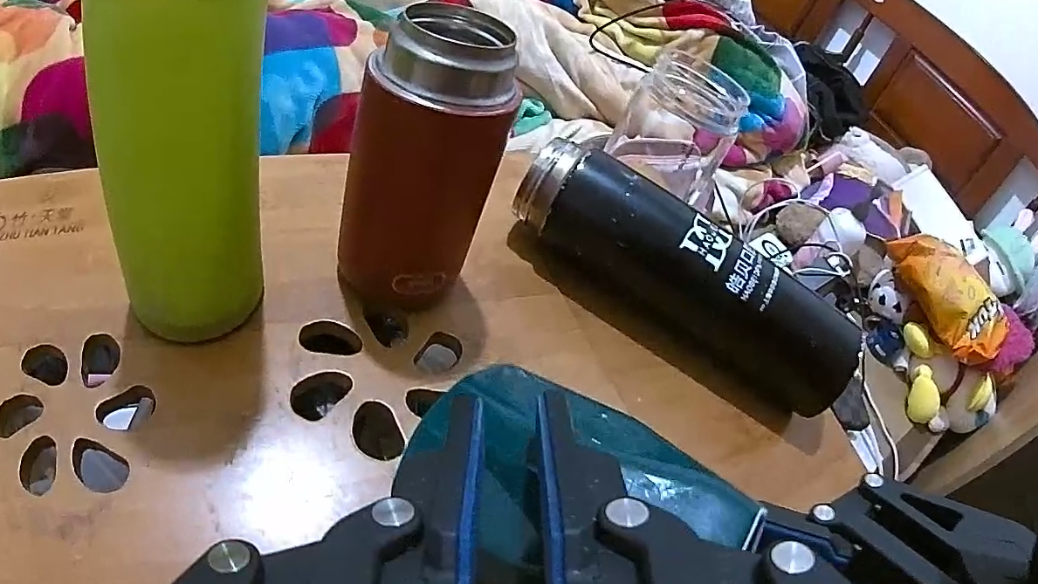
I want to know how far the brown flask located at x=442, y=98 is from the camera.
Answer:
about 17.4cm
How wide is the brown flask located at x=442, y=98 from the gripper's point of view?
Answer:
about 5.7cm
